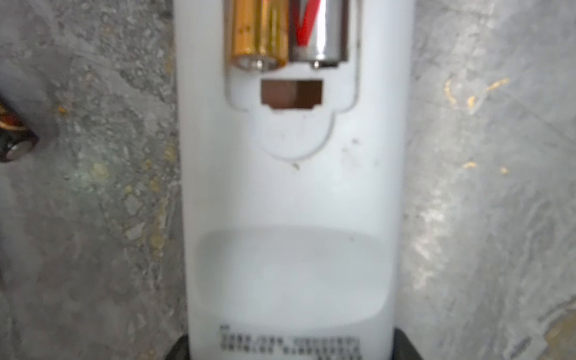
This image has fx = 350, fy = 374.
Q: If I'm looking through this camera, how far away is the white remote control at (297,207)? Roughly is fine. Say it as you would aloud.
A: Seven centimetres
Q: How far does the camera sit from the spot at (562,96)? Roughly is fine. Say it as you would aloud.
A: Eight centimetres
Q: Tell me how far it is between the spot at (43,174) and the spot at (249,255). Roughly is fine. Say it as you would aloud.
A: Six centimetres
Q: Calculate the distance from the spot at (371,317) to the white remote control at (297,207). Roughly is fine. Say it as you would aloud.
A: Three centimetres
Q: How far does the spot at (242,189) lie from the point of view of this shot? Roughly is fine. Say it as you would aloud.
A: Seven centimetres
Q: What depth does the camera see the spot at (43,174) at? Roughly is fine. Say it as you would aloud.
A: Ten centimetres
